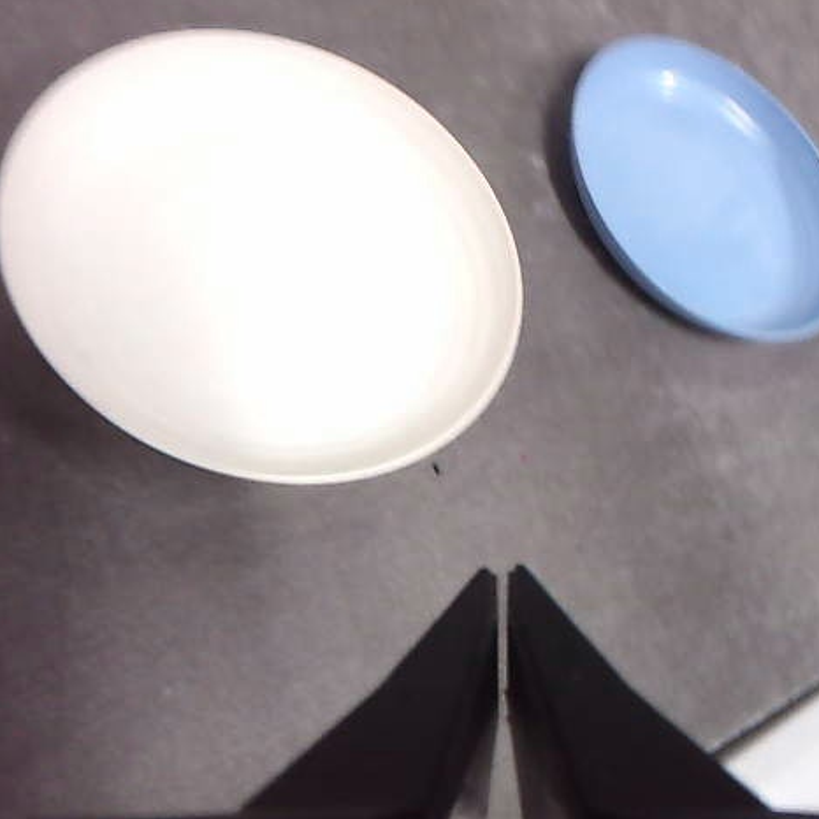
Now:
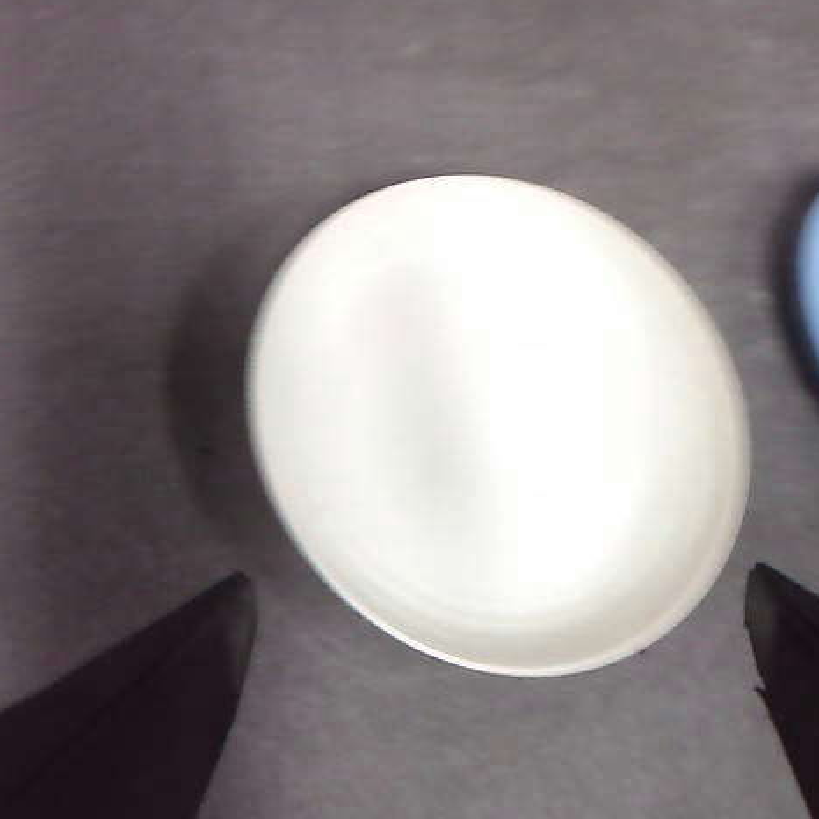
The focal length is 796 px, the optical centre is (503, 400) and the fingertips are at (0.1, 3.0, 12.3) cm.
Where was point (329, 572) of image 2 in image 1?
[87, 392]
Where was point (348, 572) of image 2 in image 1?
[109, 395]
